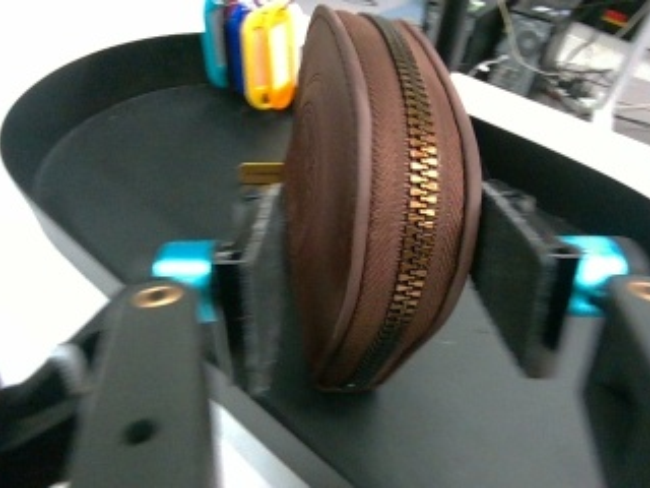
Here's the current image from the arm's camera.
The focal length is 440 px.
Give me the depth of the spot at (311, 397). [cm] About 13.3cm.
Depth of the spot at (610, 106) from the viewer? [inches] About 54.8in.
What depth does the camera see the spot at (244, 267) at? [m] About 0.078m.
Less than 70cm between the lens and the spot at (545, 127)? Yes.
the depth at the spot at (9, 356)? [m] About 0.139m.
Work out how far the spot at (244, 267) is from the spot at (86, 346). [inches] About 1.1in.
